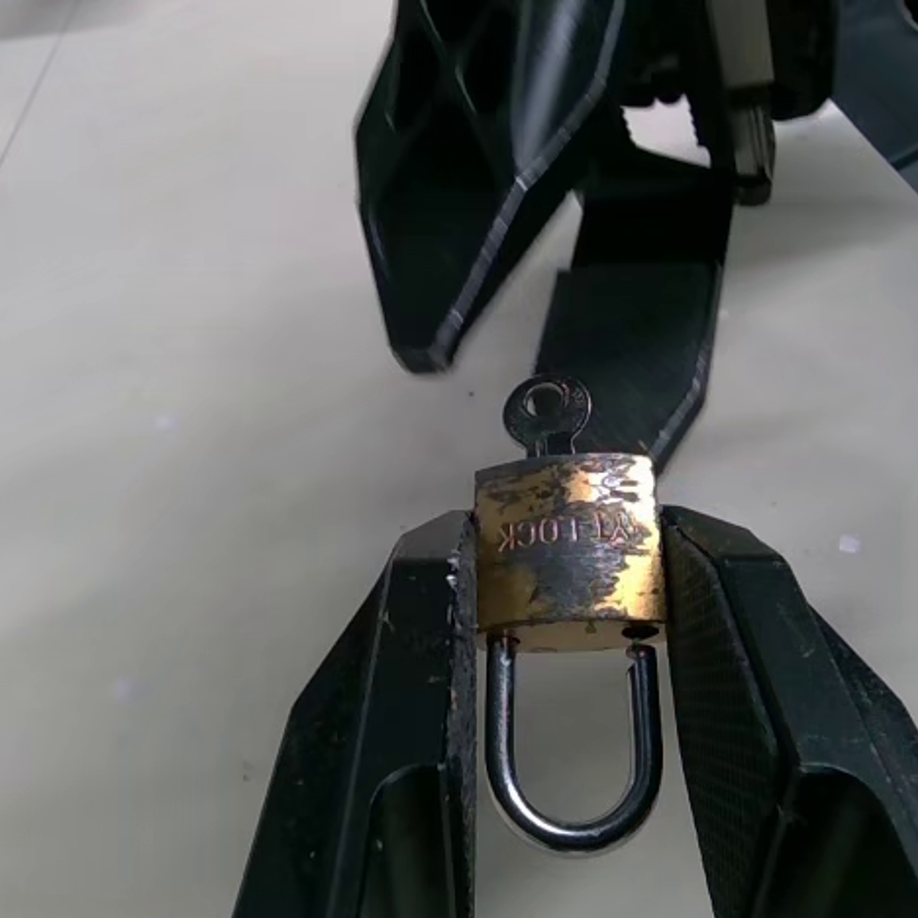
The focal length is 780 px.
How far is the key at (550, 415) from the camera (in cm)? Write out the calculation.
Actual size ≈ 1.2 cm
Endpoints: (503, 415), (589, 415)
Apparent size = 589 - 503 = 86 px
Depth = focal length · actual size / apparent size = 780 · 1.2 / 86 = 10.9 cm
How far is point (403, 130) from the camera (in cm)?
9.3
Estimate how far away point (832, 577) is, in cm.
17.9
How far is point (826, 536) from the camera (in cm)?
18.6
